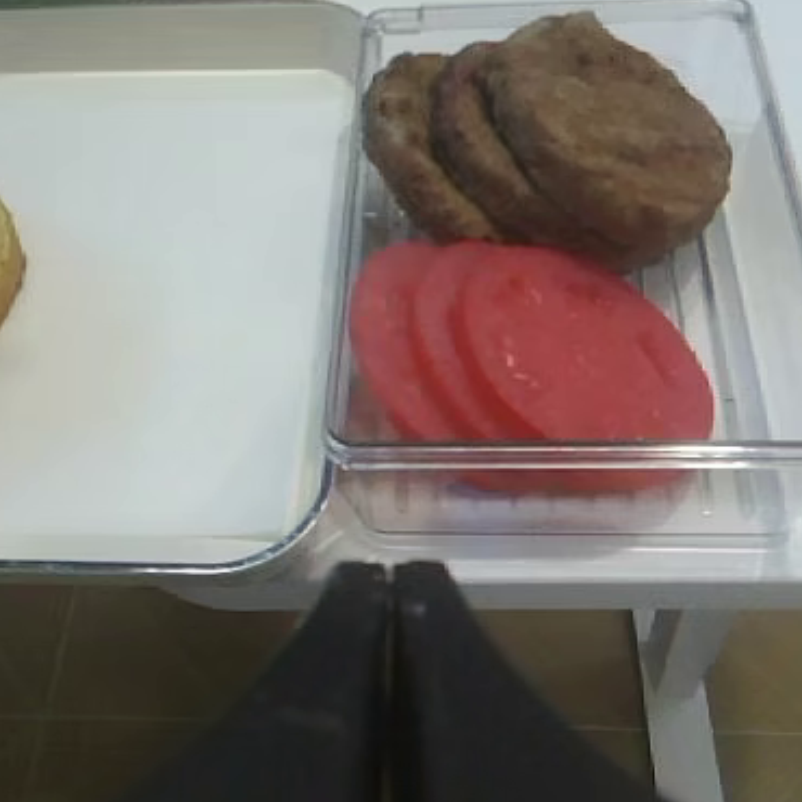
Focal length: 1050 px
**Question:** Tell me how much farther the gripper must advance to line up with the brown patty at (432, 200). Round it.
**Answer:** About 23 centimeters.

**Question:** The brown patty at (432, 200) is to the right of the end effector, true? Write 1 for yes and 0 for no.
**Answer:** 1

